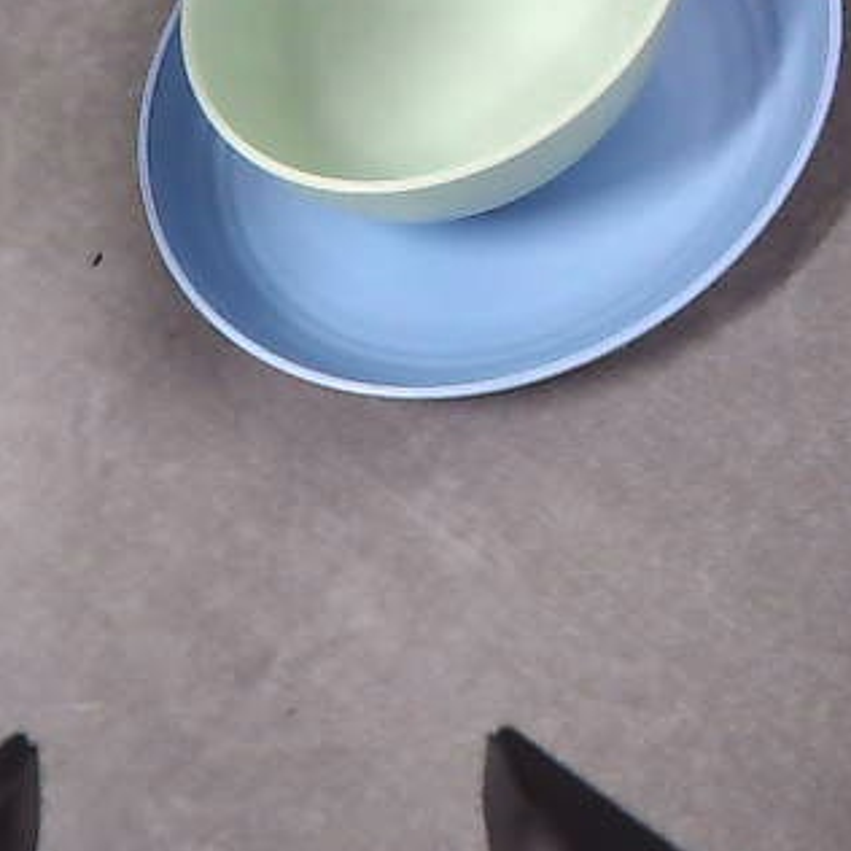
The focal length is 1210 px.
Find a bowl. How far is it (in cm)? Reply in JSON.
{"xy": [424, 20], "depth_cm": 38.0}
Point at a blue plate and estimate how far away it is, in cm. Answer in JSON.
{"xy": [507, 297], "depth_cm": 34.6}
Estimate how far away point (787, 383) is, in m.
0.311
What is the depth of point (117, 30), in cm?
43.4
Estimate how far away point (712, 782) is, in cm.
29.1
